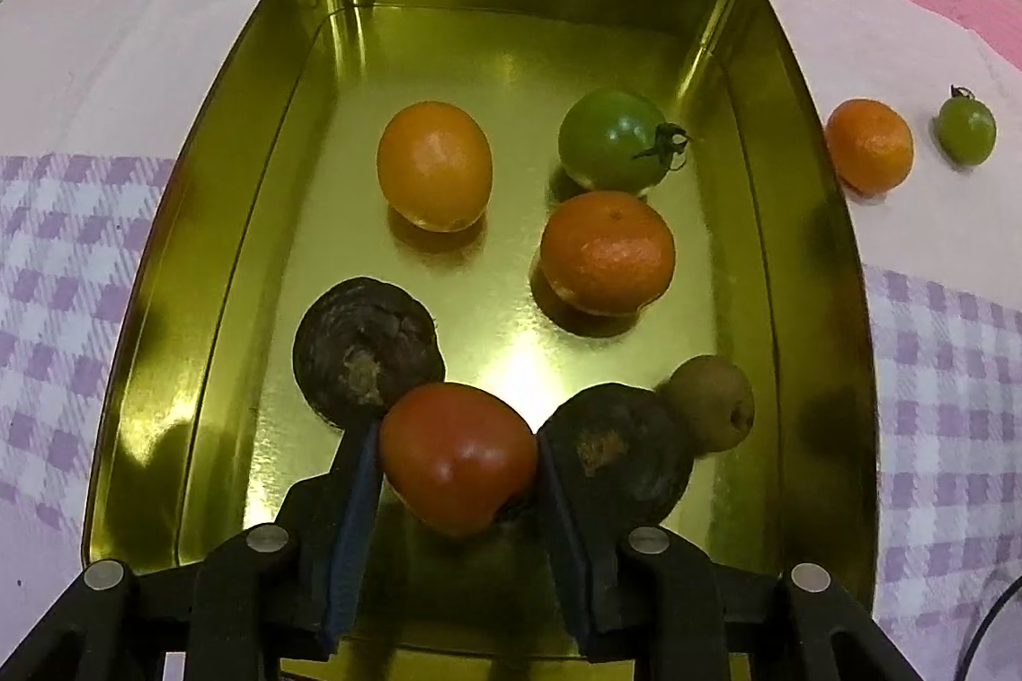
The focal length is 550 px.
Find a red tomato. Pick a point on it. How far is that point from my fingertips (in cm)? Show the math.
Where the fingertips would meet: pixel (452, 432), depth ~ 13.1 cm
Red tomato: pixel (457, 465), depth ~ 10.1 cm
Forward = object depth - fingertip depth = 10.1 - 13.1 = -3.0 cm
Right of the fingertips ~ 0.1 cm
Down from the fingertips ~ -0.1 cm
Total distance = sqrt(forward**2 + right**2 + down**2) = sqrt((-3.0)**2 + 0.1**2 + (-0.1)**2) = 3.0 cm
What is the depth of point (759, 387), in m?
0.150
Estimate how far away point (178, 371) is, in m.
0.132
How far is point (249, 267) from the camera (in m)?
0.166
